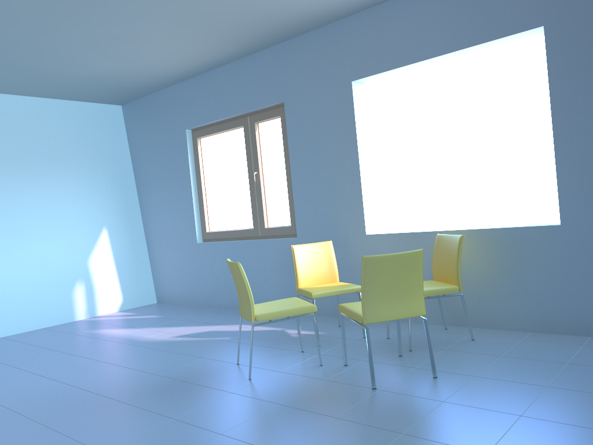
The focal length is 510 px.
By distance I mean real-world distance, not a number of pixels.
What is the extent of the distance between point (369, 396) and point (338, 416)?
27 cm

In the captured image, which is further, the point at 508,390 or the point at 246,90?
the point at 246,90

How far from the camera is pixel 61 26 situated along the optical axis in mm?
3822

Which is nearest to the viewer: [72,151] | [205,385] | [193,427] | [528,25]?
[193,427]

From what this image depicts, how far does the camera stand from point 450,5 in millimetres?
3629

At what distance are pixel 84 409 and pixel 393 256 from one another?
1.86 m

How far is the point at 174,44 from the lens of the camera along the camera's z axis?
446cm

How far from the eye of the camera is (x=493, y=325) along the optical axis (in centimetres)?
361

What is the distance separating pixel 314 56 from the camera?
4443 mm

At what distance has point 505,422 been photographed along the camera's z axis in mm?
2148

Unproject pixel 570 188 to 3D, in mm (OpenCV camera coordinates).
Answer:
(1721, -216, 3223)

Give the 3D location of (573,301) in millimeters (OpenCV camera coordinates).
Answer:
(1761, 499, 3264)

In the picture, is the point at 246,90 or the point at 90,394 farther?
the point at 246,90

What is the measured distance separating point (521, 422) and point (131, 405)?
77.2 inches

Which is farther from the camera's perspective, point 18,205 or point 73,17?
point 18,205

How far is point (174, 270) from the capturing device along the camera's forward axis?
605 cm

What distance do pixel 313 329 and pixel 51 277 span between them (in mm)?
3053

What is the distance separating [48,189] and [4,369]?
2362mm

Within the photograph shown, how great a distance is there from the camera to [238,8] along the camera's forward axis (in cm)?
381

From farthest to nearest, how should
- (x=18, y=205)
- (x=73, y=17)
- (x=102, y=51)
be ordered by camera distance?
(x=18, y=205) → (x=102, y=51) → (x=73, y=17)

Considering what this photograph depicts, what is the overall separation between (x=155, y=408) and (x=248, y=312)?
73 cm

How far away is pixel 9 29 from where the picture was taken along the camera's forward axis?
3.79 metres

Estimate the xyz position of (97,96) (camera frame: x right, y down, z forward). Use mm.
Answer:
(-2298, -1455, 5933)
